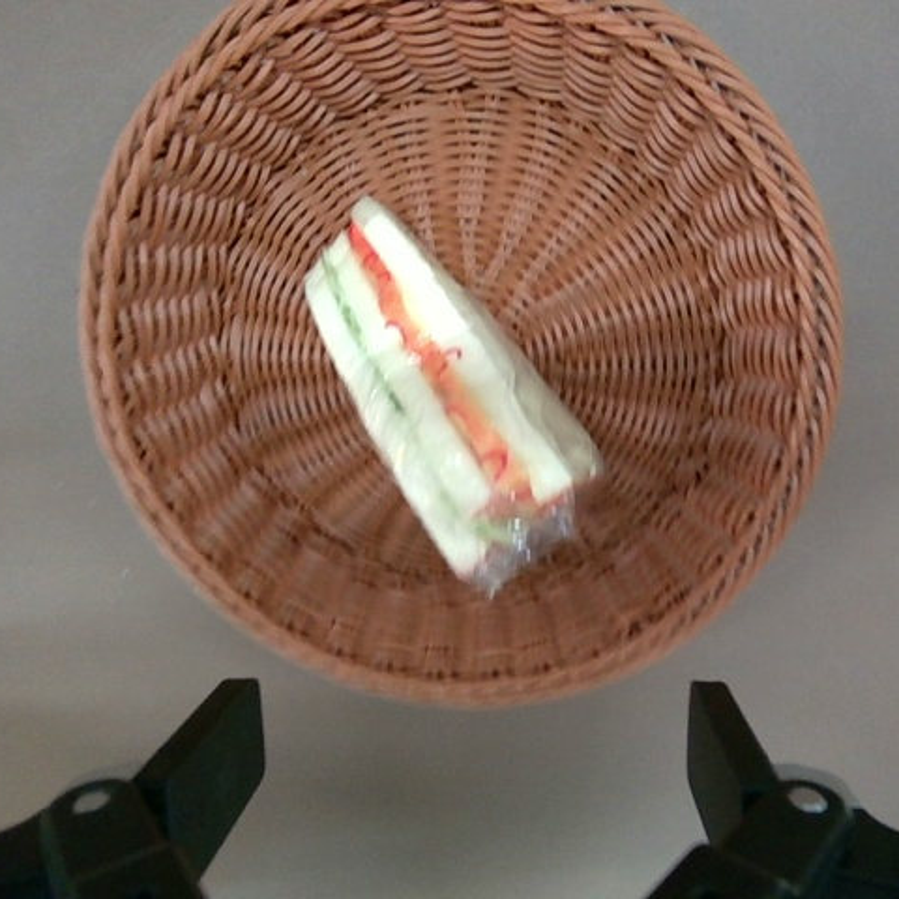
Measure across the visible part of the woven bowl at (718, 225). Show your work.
True span ≈ 28.9 cm
Edges: (83, 352), (840, 352)
Span in the image = 840 - 83 = 757 px
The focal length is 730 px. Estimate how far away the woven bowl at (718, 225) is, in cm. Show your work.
Depth = focal length × true span / span in the image = 730 × 28.9 / 757 = 27.9 cm
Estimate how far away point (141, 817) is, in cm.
10.3
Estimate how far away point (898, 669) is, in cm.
38.0
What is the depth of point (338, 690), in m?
0.386
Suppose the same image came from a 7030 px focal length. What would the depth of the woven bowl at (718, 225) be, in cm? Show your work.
Depth = focal length × true span / span in the image = 7030 × 28.9 / 757 = 268.4 cm
